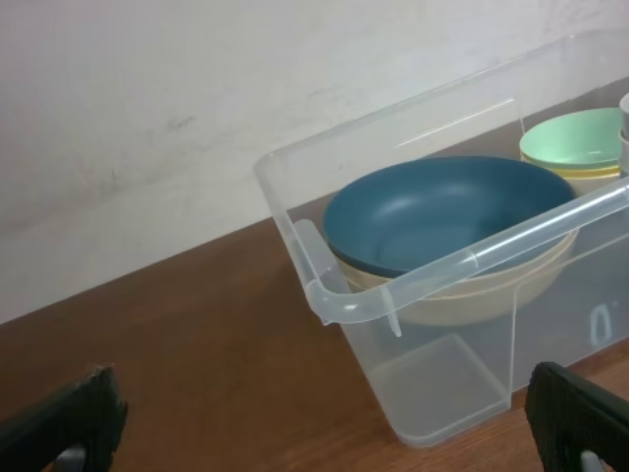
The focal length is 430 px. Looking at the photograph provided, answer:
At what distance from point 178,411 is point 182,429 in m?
0.022

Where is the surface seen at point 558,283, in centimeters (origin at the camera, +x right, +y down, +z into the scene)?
(12.8, 2.5, 21.7)

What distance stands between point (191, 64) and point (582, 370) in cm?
51.6

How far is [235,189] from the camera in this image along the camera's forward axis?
0.609 meters

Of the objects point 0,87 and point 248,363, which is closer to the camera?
point 248,363

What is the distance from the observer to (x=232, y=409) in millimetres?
336

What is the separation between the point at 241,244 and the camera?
58.6 centimetres

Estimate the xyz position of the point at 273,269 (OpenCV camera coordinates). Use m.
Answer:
(-0.048, 0.039, 0.502)

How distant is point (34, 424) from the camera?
2.75 inches

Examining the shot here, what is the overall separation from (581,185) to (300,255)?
0.269 meters

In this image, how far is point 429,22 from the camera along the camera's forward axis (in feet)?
1.859

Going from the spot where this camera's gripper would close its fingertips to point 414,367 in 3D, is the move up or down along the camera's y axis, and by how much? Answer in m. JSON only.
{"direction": "down", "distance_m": 0.061}

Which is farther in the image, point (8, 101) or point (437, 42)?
point (437, 42)

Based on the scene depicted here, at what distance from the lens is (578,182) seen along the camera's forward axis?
0.355 metres

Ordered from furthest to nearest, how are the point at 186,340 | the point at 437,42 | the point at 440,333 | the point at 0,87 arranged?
the point at 437,42 > the point at 0,87 > the point at 186,340 > the point at 440,333

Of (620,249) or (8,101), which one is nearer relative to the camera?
(620,249)

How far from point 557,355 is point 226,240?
0.456m

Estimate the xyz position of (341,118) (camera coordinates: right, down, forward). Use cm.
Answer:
(3.8, -16.4, 59.5)

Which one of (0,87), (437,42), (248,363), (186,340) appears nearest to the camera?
(248,363)

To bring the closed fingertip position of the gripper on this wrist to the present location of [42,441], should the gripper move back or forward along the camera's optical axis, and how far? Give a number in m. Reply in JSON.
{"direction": "back", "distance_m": 0.024}

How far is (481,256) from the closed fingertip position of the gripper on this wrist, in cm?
11.5

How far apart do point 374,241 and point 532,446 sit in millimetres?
208

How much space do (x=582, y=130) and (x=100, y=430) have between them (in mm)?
486

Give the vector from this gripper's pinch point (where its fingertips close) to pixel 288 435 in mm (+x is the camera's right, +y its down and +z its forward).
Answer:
(-20, 106, 203)

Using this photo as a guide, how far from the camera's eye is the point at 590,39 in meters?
0.435

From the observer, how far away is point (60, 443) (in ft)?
0.248

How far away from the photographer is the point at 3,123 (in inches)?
20.49
